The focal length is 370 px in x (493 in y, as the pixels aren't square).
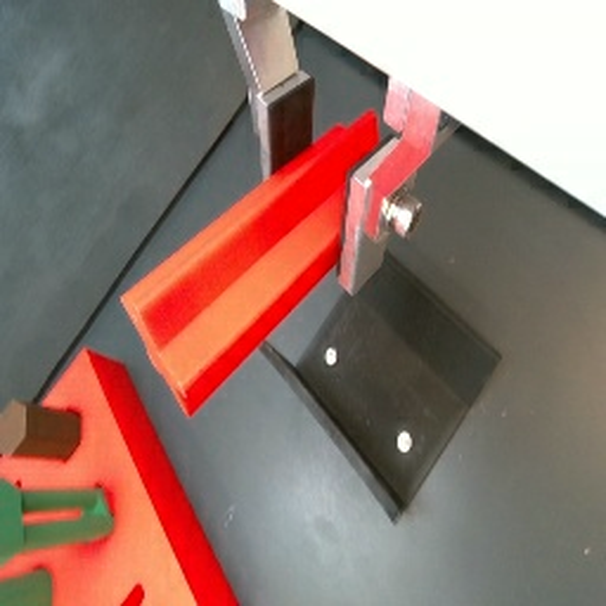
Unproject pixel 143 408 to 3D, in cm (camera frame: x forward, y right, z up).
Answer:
(36.3, -15.0, -7.6)

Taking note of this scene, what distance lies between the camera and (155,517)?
0.279 m

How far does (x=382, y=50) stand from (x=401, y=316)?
22.4 centimetres

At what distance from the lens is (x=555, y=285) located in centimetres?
27.8

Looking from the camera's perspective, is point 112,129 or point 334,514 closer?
point 334,514

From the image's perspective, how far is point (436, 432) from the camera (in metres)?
0.272

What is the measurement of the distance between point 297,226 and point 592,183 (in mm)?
87

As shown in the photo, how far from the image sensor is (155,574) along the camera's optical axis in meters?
0.268

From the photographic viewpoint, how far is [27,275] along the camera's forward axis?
381 millimetres

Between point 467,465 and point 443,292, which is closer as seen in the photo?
point 467,465

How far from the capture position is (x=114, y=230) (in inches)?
15.68

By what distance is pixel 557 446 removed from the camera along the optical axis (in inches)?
9.96

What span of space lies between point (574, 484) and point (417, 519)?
0.103 meters

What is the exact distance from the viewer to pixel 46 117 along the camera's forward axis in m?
0.360

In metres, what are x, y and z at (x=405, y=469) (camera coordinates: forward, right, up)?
(0.272, 0.081, -0.091)

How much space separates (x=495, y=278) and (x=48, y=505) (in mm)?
352

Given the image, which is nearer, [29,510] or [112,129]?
[29,510]

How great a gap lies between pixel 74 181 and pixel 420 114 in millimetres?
385

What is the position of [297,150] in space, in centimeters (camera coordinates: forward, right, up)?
(14.4, 0.1, 4.5)

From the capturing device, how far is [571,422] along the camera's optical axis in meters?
0.254

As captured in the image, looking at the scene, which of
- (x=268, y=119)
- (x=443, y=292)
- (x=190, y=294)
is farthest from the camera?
(x=443, y=292)

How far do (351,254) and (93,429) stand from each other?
11.28 inches

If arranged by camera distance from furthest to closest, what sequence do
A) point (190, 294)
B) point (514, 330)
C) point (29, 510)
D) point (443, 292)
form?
point (443, 292) → point (514, 330) → point (29, 510) → point (190, 294)
